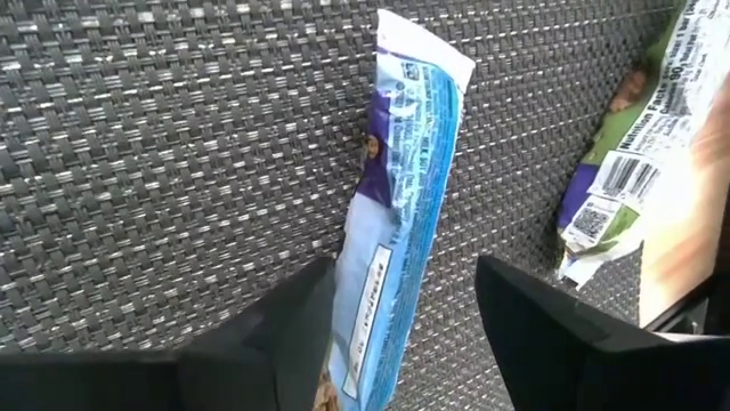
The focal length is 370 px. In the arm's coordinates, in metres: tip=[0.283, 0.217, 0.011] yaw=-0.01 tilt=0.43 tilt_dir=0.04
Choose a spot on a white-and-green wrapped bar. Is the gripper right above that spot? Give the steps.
White-and-green wrapped bar: pixel (645, 150)
Spot straight below the gripper: (369, 238)
Offset right in the picture ≈ 0.110 m
Offset up in the picture ≈ 0.027 m
Picture right, in the arm's axes = (cos(yaw), sin(yaw)) = (cos(-0.01), sin(-0.01)) = (1.000, -0.010)
Picture up, in the arm's axes = (-sin(yaw), cos(yaw)) = (0.010, 1.000)
Move = offset right × picture right + offset up × picture up = 0.110 × (1.000, -0.010) + 0.027 × (0.010, 1.000) = (0.110, 0.026) m
Goal = tip + move = (0.283, 0.217) + (0.110, 0.026) = (0.393, 0.243) m
Distance to move = √(0.110² + 0.026²) = 0.113 m
Lined up (within 0.02 m)? 0.113 ≥ 0.02, so no
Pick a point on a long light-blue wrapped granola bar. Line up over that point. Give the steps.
Long light-blue wrapped granola bar: pixel (402, 217)
Spot straight below the gripper: (369, 238)
Offset right in the picture ≈ -0.004 m
Offset up in the picture ≈ 0.018 m
Picture right, in the arm's axes = (cos(yaw), sin(yaw)) = (cos(-0.01), sin(-0.01)) = (1.000, -0.010)
Picture up, in the arm's axes = (-sin(yaw), cos(yaw)) = (0.010, 1.000)
Move = offset right × picture right + offset up × picture up = -0.004 × (1.000, -0.010) + 0.018 × (0.010, 1.000) = (-0.004, 0.018) m
Goal = tip + move = (0.283, 0.217) + (-0.004, 0.018) = (0.279, 0.235) m
Distance to move = √((-0.004)² + 0.018²) = 0.018 m
Already lined up (within 0.02 m)? 0.018 < 0.02, so yes
